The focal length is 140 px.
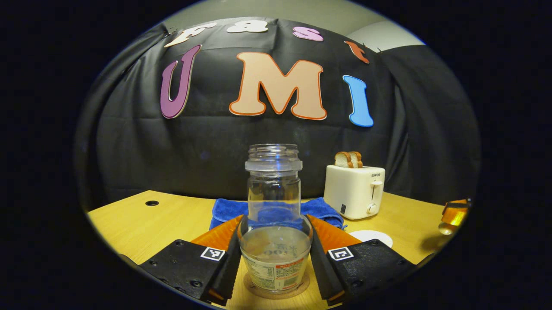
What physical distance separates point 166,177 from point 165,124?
0.222 metres

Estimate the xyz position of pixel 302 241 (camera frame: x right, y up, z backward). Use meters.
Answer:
(0.020, -0.072, -0.086)

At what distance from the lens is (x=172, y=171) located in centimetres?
39.6

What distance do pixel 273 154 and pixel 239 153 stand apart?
1.172 ft

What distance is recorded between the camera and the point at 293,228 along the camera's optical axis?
91 mm

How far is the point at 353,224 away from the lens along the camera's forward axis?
25.9 centimetres

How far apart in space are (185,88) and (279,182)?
1.710 ft

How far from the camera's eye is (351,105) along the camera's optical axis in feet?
1.579

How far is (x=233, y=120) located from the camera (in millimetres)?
410

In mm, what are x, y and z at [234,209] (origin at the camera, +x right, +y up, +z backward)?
(-104, -146, -320)

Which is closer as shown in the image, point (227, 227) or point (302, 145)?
point (227, 227)

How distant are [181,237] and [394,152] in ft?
2.937

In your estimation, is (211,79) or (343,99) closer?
(211,79)

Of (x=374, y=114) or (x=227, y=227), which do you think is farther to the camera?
(x=374, y=114)

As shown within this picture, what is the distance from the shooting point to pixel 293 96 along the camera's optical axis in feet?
1.377

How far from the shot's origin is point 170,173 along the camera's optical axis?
15.59 inches

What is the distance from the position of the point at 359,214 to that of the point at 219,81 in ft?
2.053

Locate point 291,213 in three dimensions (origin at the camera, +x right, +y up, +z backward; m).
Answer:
(0.012, -0.045, -0.093)

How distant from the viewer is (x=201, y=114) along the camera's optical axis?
1.270 feet

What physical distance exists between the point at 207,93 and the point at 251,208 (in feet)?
1.500

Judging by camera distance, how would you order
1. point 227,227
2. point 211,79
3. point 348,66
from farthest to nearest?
point 348,66 > point 211,79 > point 227,227

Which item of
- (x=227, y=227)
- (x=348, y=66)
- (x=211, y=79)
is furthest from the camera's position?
(x=348, y=66)

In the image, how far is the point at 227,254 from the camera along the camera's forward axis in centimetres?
6.8
